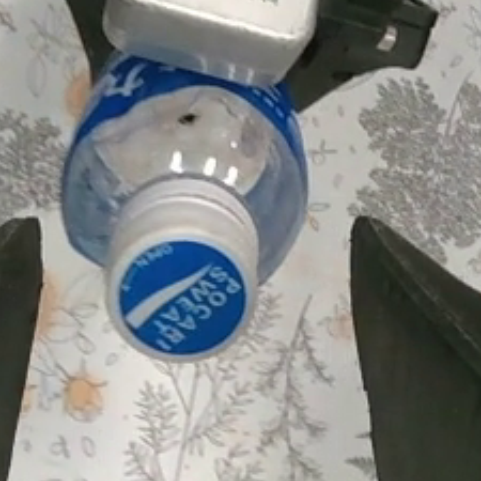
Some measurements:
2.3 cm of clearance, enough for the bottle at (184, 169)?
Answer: Nope.
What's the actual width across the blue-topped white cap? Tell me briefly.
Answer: Roughly 2.8 cm.
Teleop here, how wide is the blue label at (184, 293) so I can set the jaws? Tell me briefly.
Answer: 2.4 cm, roughly.
